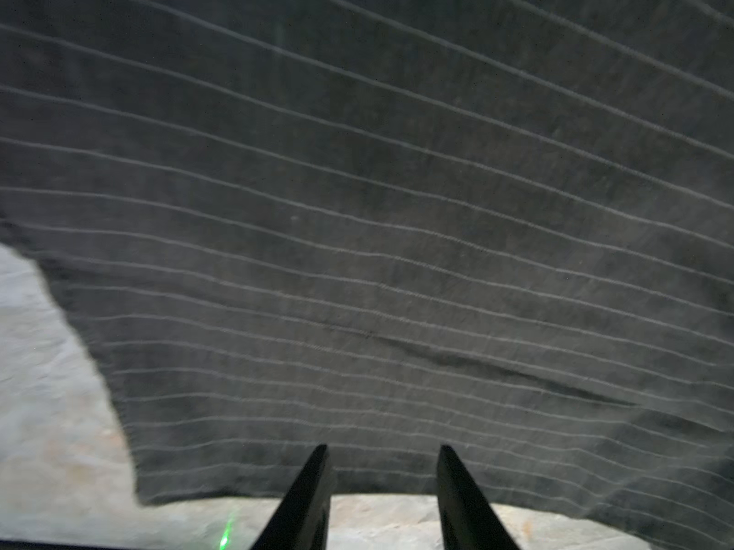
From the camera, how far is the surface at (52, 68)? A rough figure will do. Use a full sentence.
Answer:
The surface at (52, 68) lies at roughly 0.09m from the camera.
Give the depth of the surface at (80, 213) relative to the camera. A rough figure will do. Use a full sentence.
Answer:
Looking through the camera, the surface at (80, 213) is about 0.11m away.
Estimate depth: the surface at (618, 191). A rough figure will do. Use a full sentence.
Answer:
The camera is separated from the surface at (618, 191) by 0.10m.
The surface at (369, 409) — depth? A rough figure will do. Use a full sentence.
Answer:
From the lens, the surface at (369, 409) is about 0.15m away.
